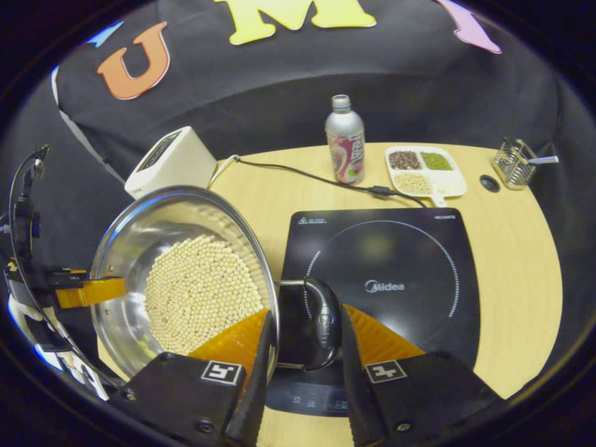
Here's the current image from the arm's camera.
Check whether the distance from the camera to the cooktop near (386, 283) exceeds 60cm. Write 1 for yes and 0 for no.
0

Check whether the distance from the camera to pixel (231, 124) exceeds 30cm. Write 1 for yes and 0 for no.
1

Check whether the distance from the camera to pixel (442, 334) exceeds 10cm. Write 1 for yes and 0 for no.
1

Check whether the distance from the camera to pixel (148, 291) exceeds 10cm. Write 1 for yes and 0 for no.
1

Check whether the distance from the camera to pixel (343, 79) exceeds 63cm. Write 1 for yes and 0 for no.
0

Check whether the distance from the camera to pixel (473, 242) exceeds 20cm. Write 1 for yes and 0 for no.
1

